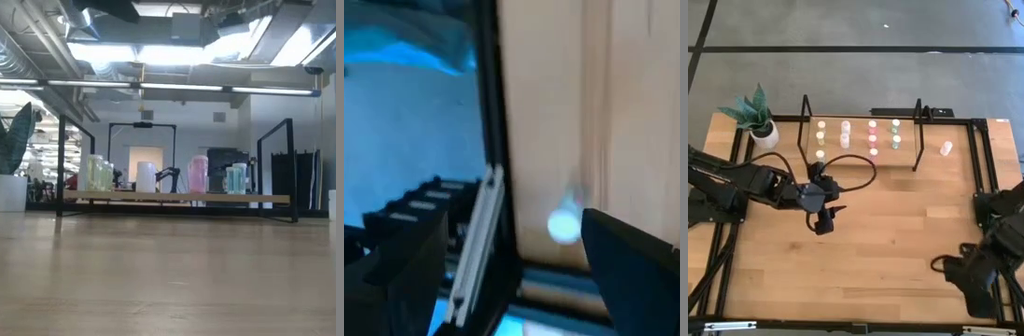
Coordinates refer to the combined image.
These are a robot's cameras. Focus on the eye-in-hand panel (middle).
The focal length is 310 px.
Is the single whitish bottle located at (563, 226) right of the gripper or left of it?
Answer: right
What distance separates the single whitish bottle located at (563, 226) from the camera?
Answer: approximately 24.9cm
Teleop check: in the wrist view, should I jog up or down to line up with the single whitish bottle located at (563, 226), and how far?
Answer: 7.7cm down
